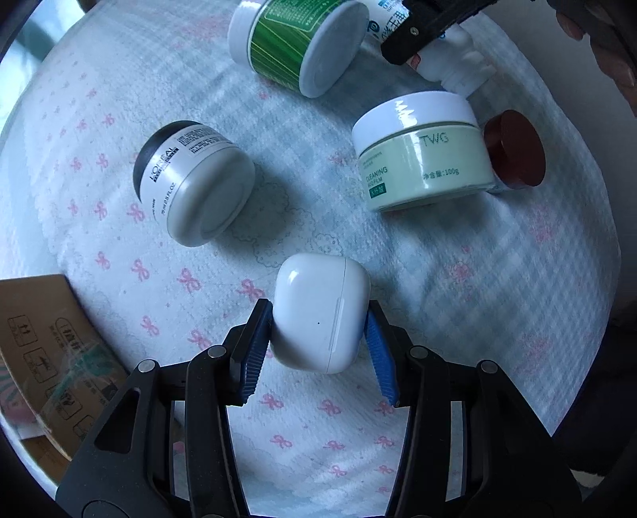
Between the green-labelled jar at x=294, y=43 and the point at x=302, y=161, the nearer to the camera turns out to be the green-labelled jar at x=294, y=43.
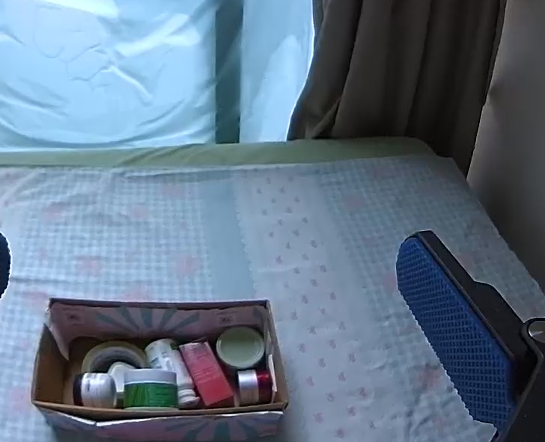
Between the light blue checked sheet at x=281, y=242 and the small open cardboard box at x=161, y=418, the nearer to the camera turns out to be the small open cardboard box.
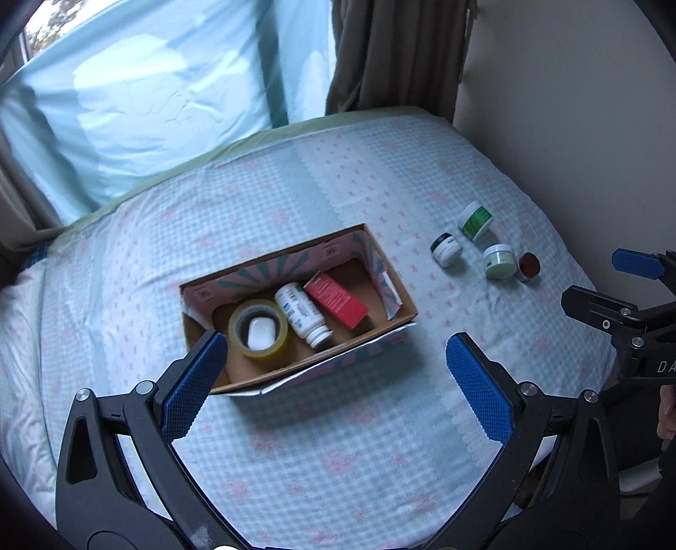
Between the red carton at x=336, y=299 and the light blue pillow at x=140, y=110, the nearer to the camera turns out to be the red carton.
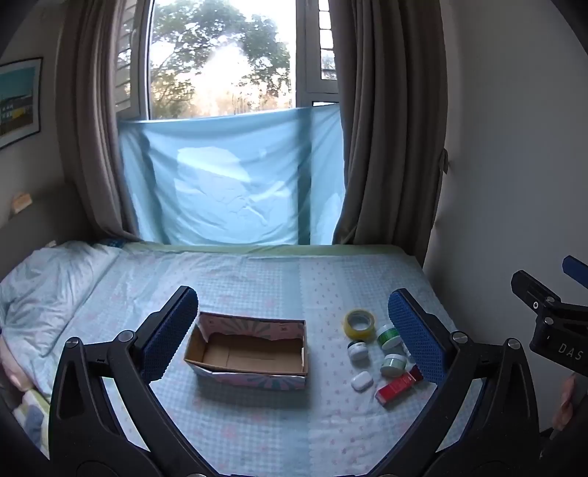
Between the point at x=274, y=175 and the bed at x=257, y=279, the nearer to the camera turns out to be the bed at x=257, y=279.
